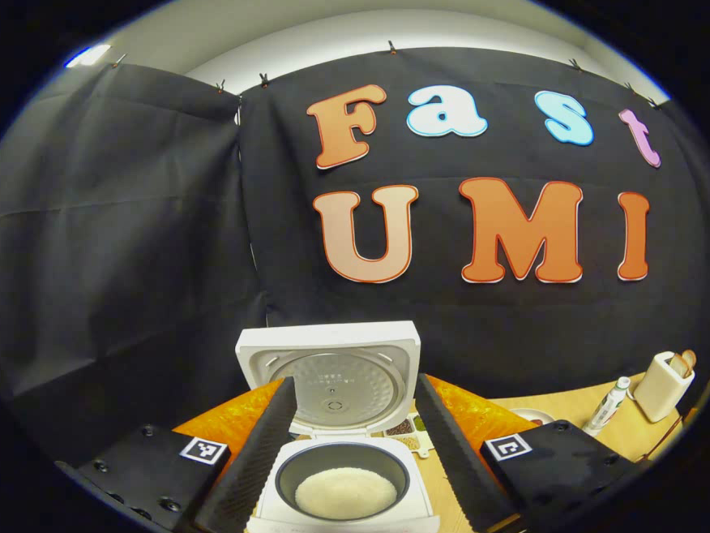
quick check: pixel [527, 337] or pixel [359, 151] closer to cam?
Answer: pixel [527, 337]
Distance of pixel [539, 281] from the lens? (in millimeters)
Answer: 571
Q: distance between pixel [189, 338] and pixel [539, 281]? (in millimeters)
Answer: 1017
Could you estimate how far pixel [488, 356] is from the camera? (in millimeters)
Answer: 647
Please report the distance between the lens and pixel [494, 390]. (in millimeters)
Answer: 642
